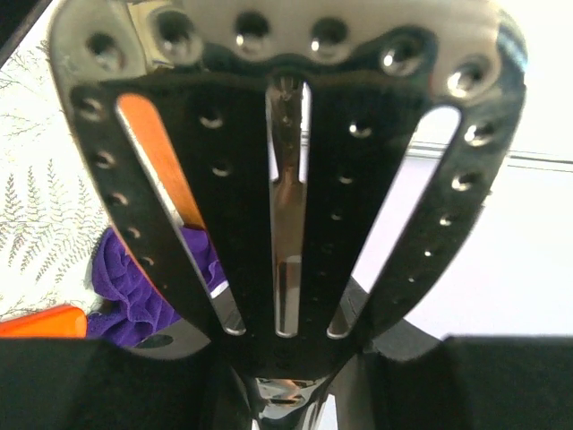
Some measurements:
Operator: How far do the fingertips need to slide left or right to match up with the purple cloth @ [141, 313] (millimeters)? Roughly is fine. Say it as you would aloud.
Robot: one hundred seventy millimetres to the left
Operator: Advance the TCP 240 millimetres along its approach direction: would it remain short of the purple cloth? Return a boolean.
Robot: false
